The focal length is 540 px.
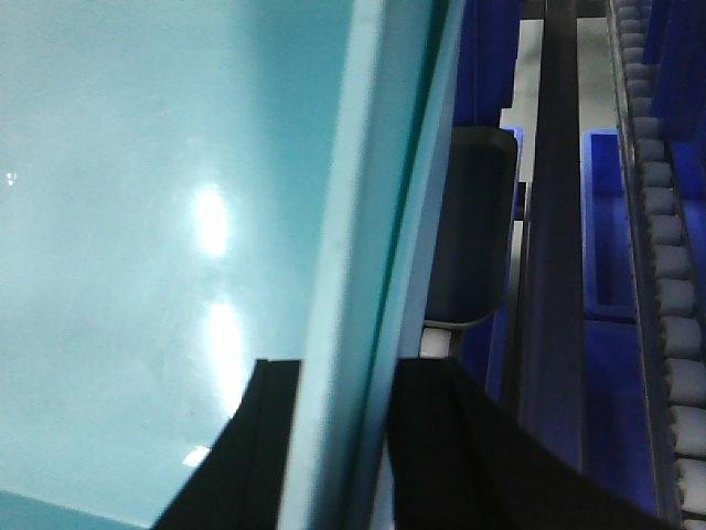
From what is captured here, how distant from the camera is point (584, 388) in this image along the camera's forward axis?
0.343m

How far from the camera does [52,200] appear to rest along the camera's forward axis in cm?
22.0

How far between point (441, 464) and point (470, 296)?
0.367 meters

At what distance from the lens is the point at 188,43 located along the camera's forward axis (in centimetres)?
20.5

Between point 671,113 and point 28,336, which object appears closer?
point 28,336

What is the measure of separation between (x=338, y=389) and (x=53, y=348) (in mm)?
173

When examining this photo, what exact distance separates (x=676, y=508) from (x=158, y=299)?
31.2 centimetres

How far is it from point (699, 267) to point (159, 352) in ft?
1.346

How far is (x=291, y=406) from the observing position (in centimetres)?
9.1

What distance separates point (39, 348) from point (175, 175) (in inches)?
3.49

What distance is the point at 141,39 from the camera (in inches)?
8.24

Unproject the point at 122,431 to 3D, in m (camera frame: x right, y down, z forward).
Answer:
(-0.084, 0.067, 0.198)

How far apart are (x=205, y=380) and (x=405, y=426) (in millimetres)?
116

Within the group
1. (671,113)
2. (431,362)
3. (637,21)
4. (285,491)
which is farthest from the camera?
(637,21)

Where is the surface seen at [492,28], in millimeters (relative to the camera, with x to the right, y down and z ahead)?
(119, -187, 468)

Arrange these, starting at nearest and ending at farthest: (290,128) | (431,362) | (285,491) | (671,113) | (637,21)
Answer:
(285,491) → (431,362) → (290,128) → (671,113) → (637,21)

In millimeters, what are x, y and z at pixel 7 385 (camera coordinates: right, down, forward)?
(-138, 56, 217)

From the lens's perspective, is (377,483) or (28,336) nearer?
(377,483)

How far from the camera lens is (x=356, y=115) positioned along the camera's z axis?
3.40 inches

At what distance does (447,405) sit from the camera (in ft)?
0.308

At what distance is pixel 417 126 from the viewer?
0.118 m

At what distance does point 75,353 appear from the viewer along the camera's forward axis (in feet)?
0.683

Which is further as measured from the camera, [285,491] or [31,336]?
[31,336]
